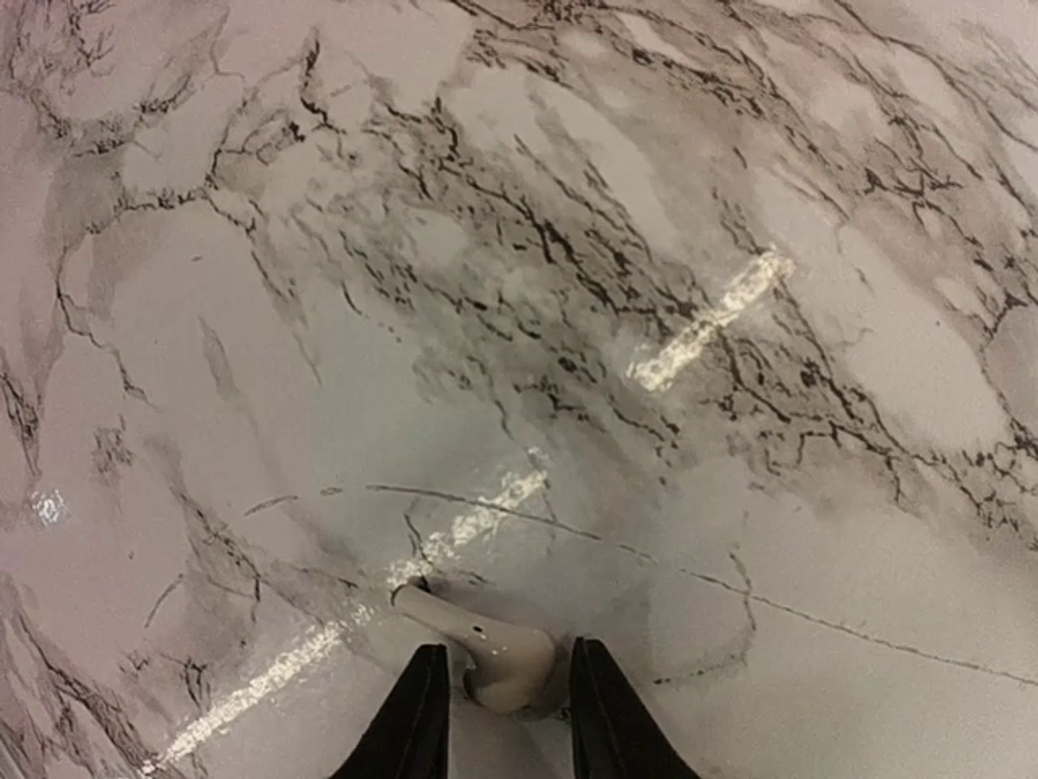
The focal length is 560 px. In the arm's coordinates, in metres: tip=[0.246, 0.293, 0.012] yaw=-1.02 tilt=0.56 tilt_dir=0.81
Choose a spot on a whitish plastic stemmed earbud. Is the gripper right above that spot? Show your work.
Whitish plastic stemmed earbud: at (513, 656)
Spot straight below the gripper: (512, 668)
Gap right in the image: about 0.001 m
Gap up in the image: about 0.003 m
Image right, in the arm's axes = (cos(yaw), sin(yaw)) = (cos(-1.02), sin(-1.02)) = (0.523, -0.852)
Image up, in the arm's axes = (-sin(yaw), cos(yaw)) = (0.852, 0.523)
Move = gap right * image right + gap up * image up = 0.001 * (0.523, -0.852) + 0.003 * (0.852, 0.523) = (0.003, 0.001) m
Goal = tip + move = (0.246, 0.293) + (0.003, 0.001) = (0.249, 0.294) m
Length of the move = sqrt(0.003^2 + 0.001^2) = 0.003 m
Lined up (within 0.02 m)? 0.003 < 0.02, so yes
